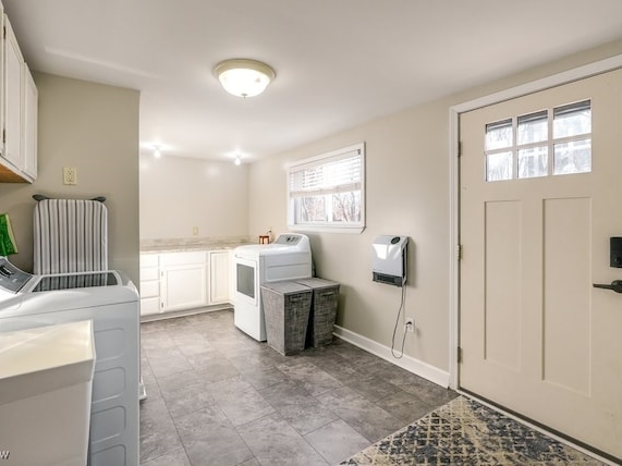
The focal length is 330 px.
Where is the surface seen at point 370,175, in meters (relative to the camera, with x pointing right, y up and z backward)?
(0.57, 0.55, -3.21)

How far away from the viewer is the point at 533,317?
83.9 inches

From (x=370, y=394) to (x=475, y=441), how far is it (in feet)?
2.34

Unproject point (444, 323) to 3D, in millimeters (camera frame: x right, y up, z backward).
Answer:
(1030, -702, -2599)

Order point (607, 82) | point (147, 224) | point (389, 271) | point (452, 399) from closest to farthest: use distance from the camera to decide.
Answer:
point (607, 82), point (452, 399), point (389, 271), point (147, 224)

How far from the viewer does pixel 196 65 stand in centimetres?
198

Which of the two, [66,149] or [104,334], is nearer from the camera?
[104,334]

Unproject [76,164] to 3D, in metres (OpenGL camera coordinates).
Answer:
(-1.54, 0.45, -2.11)

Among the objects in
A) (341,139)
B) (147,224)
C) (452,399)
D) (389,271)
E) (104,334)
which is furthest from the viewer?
(147,224)

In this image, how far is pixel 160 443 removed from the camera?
185 cm

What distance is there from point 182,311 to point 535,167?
4.11 m

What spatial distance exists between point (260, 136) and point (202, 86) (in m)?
1.40

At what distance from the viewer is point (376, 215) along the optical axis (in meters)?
3.16

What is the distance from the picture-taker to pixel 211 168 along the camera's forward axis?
498 centimetres

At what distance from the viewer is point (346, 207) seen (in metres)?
3.59

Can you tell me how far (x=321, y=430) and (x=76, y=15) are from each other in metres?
2.54

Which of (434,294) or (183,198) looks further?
(183,198)

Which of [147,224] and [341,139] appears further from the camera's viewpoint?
[147,224]

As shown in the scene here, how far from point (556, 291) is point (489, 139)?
3.47 ft

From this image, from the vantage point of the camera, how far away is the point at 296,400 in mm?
2344

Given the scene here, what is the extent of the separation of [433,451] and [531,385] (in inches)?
31.6

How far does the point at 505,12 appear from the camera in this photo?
1.54m

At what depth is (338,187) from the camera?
3.59 metres
